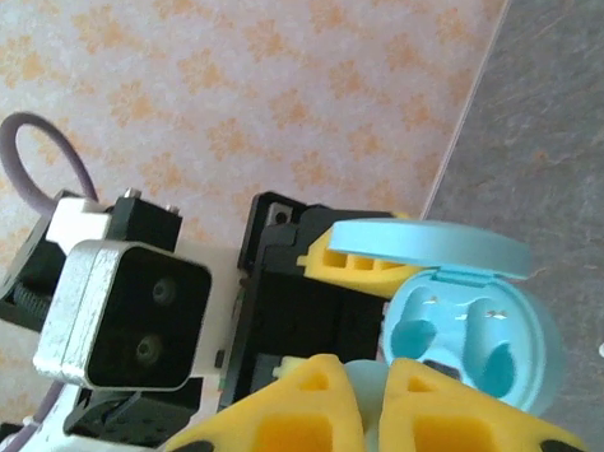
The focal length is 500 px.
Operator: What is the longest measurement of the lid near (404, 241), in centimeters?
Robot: The actual length of the lid near (404, 241) is close to 5.2 cm.
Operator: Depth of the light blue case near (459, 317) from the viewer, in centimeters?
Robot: The camera depth at the light blue case near (459, 317) is 14.1 cm.
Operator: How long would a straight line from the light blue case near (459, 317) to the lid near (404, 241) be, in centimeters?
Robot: The direct distance between the light blue case near (459, 317) and the lid near (404, 241) works out to 4.0 cm.
